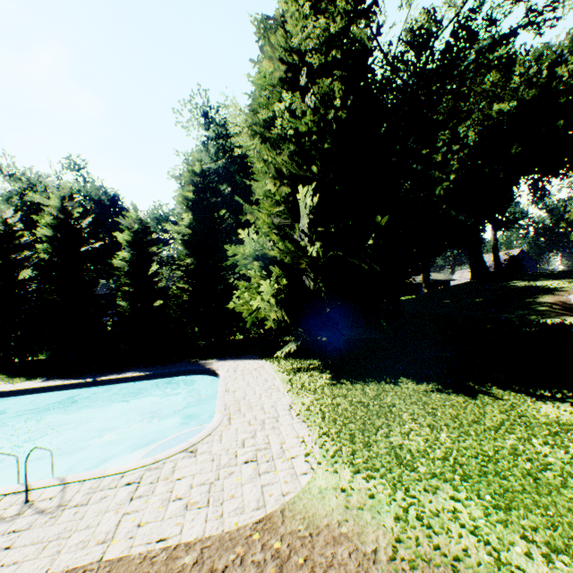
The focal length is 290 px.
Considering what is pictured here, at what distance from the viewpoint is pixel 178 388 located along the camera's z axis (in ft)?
53.1

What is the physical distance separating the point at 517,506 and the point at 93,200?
48.2 m

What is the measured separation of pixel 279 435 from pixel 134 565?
4.08 metres

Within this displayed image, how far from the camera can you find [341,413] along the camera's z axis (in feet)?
28.7

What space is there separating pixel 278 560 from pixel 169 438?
17.4ft

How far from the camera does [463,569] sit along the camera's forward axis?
3.74 m

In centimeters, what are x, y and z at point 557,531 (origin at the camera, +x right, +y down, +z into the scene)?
(397, 359, 420)

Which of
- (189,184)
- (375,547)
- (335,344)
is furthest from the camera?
(189,184)

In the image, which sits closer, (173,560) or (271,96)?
(173,560)

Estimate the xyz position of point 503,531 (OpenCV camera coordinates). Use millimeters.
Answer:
(3233, 3646, 4266)

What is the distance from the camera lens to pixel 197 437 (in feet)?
25.8

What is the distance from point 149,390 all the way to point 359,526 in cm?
1446

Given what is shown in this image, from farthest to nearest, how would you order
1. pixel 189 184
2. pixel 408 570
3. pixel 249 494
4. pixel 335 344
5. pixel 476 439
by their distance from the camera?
pixel 189 184
pixel 335 344
pixel 476 439
pixel 249 494
pixel 408 570

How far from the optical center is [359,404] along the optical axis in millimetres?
9336

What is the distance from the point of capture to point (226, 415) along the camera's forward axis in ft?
30.5

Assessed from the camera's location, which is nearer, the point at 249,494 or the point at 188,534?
the point at 188,534

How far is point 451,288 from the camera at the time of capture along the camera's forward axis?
35.0 m

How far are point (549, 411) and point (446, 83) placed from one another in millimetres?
14480

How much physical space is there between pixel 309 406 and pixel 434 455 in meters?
4.09

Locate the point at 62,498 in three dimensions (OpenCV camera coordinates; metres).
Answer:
(-4.53, 4.28, 5.79)

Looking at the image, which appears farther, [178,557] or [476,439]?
[476,439]

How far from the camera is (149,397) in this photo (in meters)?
15.9

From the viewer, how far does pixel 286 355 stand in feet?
58.7
